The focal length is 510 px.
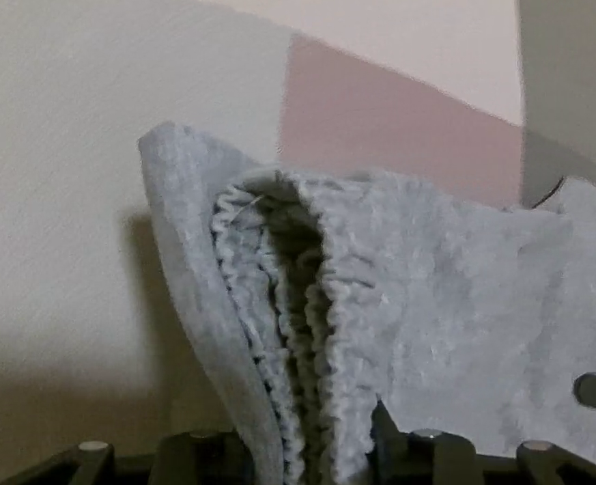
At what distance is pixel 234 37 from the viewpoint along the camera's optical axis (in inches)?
9.11

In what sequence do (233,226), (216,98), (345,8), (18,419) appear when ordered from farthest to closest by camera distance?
(345,8) → (216,98) → (18,419) → (233,226)

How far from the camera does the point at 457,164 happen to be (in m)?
0.292

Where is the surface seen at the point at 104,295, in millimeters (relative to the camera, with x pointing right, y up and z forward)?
(-79, -20, 196)

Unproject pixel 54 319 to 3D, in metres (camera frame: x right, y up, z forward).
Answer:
(-0.098, -0.029, 0.187)

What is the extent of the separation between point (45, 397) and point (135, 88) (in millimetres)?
135

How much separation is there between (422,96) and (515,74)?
99 millimetres

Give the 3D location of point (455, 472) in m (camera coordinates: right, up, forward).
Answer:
(0.029, -0.041, 0.083)

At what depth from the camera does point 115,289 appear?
19.8 centimetres

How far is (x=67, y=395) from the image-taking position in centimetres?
18.7

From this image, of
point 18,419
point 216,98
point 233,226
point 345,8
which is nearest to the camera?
point 233,226

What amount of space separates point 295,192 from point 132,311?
0.347 feet

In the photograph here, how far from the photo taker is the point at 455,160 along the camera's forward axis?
0.292 metres

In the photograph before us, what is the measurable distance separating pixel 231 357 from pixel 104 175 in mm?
119

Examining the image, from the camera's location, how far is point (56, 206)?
0.190 meters

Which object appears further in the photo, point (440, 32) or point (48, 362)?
point (440, 32)

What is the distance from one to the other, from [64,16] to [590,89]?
15.78 inches

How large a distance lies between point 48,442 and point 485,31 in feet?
1.155

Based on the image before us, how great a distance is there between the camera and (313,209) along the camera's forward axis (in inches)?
5.08

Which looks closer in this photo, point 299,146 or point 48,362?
point 48,362

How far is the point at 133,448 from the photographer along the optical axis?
7.75 inches

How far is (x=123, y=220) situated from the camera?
0.663 ft

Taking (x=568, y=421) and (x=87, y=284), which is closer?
(x=87, y=284)
